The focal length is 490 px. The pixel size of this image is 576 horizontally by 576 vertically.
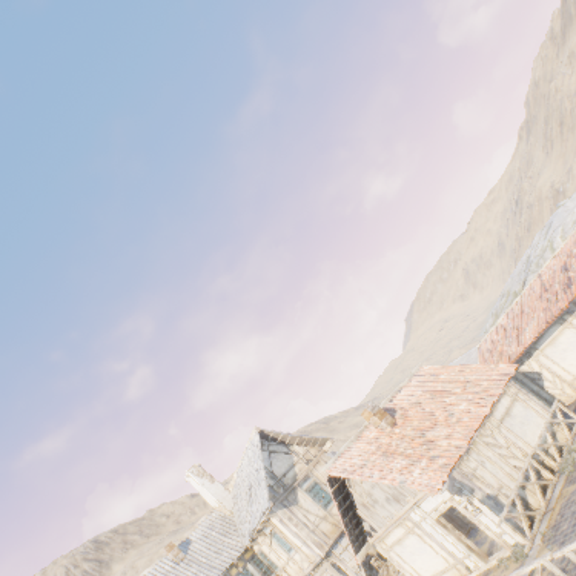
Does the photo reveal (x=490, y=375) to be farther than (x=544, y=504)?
Yes

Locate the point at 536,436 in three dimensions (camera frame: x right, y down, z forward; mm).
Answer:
(8722, 5277, 16218)

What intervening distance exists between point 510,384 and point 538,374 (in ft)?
12.8

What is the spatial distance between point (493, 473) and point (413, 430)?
10.0 ft

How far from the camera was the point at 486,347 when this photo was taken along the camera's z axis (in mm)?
24219

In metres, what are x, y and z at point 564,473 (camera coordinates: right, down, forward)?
(8.85, 5.98, 14.60)

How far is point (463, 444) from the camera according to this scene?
15.0 m

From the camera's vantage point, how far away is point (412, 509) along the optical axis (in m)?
15.5

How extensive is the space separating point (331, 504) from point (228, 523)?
681cm

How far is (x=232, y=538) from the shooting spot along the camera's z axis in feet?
77.3

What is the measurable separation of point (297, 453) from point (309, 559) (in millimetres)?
4820

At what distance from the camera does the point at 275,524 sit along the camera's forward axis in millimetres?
20616

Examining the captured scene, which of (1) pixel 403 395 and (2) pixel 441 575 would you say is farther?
(1) pixel 403 395

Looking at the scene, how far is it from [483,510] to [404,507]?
287cm

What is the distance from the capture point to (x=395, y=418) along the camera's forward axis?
17889mm

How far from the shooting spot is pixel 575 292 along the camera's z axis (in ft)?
59.1

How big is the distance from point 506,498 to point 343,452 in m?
5.56

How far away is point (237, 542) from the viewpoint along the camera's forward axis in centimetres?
2307

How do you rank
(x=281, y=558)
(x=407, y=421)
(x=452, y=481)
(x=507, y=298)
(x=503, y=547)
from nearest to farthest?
(x=452, y=481) < (x=503, y=547) < (x=407, y=421) < (x=281, y=558) < (x=507, y=298)

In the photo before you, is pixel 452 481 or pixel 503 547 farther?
pixel 503 547

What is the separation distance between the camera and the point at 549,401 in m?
20.9

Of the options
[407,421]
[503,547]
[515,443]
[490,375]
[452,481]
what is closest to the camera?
[452,481]

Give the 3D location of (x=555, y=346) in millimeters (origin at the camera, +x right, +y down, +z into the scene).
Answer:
(11218, 2565, 19962)
